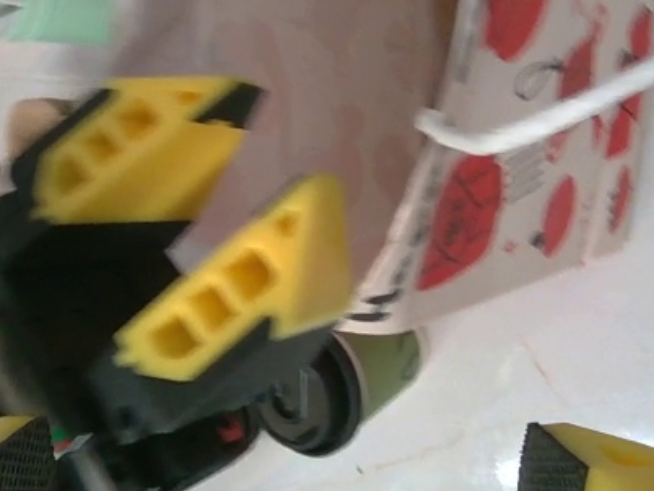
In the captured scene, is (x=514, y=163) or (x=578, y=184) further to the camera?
(x=578, y=184)

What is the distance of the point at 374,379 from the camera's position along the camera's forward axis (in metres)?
0.402

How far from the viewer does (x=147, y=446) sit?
17.6 centimetres

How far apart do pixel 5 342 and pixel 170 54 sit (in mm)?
128

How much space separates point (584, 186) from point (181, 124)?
212 millimetres

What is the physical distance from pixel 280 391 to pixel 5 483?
1.093 feet

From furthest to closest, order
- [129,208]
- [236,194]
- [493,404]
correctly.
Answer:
[493,404] → [236,194] → [129,208]

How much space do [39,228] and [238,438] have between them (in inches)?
3.41

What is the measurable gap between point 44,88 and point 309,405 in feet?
1.941

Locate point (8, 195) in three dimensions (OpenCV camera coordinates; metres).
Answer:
(-0.087, -0.014, 0.168)

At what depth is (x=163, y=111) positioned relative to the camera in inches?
6.51

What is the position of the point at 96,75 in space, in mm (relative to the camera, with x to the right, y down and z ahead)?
(-259, -191, 694)

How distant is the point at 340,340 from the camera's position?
38.8 centimetres

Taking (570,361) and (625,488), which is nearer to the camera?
(625,488)

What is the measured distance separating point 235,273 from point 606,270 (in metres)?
0.302

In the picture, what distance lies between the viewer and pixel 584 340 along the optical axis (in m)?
0.404

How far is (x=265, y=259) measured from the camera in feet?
0.495

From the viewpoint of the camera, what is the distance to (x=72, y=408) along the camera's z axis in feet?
0.519

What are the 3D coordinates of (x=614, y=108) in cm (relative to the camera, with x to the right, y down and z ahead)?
(13.8, -6.7, 31.5)

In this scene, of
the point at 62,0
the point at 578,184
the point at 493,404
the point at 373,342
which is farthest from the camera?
the point at 62,0

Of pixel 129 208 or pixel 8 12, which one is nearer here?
pixel 129 208

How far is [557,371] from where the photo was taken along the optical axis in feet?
1.371

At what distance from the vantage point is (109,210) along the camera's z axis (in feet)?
0.577
